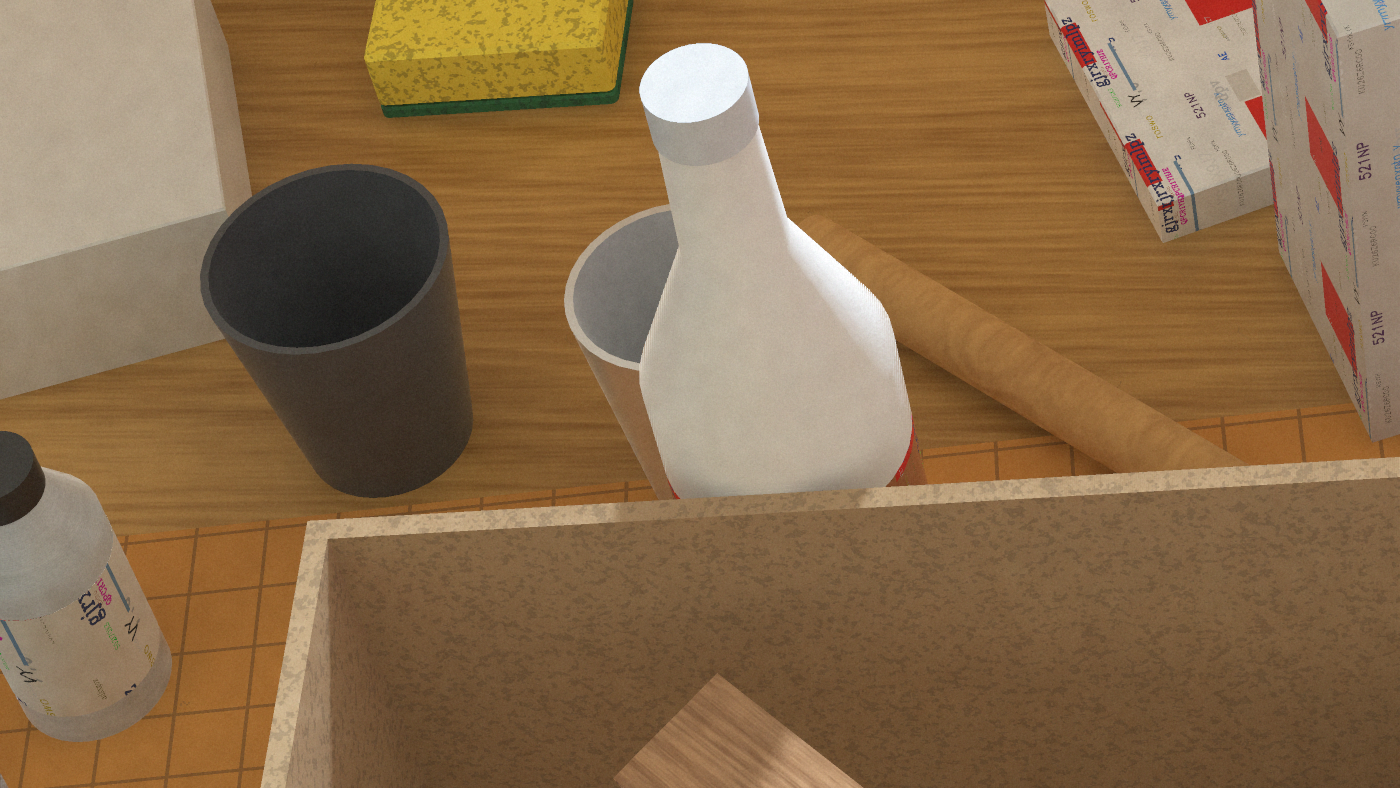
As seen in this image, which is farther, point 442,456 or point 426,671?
point 442,456

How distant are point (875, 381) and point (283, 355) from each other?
0.870ft

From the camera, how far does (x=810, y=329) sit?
110.5cm

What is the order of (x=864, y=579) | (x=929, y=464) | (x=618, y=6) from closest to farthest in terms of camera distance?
(x=864, y=579) → (x=929, y=464) → (x=618, y=6)

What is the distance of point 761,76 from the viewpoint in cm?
148.6

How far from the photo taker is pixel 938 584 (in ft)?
3.753

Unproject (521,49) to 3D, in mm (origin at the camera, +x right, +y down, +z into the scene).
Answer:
(-67, -130, 1472)

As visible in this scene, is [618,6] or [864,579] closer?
[864,579]

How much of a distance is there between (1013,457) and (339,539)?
0.948 ft

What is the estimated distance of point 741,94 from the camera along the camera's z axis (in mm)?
1049

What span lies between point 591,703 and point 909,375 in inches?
8.92

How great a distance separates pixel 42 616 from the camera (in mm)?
1284

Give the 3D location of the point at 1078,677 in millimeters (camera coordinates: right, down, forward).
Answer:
(114, 85, 1174)

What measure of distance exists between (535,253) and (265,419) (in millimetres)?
118

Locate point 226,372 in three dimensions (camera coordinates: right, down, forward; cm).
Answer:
(-17.5, -0.8, 143.7)

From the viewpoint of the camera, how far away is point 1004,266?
1400 mm

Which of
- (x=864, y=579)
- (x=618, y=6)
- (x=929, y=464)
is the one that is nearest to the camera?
(x=864, y=579)

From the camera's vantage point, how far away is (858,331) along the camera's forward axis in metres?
1.119

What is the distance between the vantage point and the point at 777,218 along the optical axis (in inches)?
42.82

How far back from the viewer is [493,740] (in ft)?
4.011

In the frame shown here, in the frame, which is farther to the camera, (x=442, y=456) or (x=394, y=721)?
(x=442, y=456)

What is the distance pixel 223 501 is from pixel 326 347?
11.5cm

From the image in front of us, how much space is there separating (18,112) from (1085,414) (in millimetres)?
422
